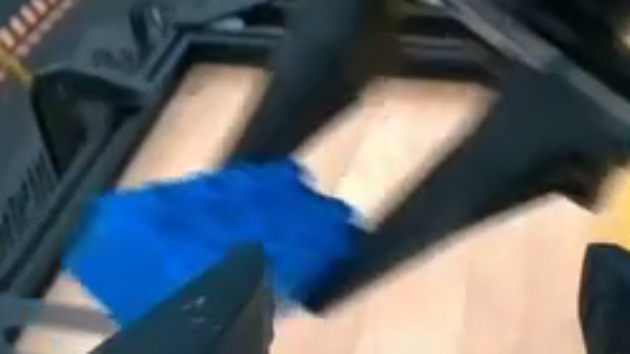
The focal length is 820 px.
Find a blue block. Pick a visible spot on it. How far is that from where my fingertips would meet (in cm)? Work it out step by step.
Where the fingertips would meet: pixel (427, 298), depth ≈ 11.0 cm
Blue block: pixel (168, 226), depth ≈ 15.4 cm
Ahead = object depth − fingertip depth = 15.4 − 11.0 = 4.4 cm
Right of the fingertips ≈ -4.4 cm
Down from the fingertips ≈ -0.6 cm
Distance = √(ahead² + right² + down²) = √(4.4² + (-4.4)² + (-0.6)²) = 6.3 cm
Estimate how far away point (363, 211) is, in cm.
44.4
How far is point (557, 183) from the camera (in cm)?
17.7
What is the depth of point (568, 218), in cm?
43.0
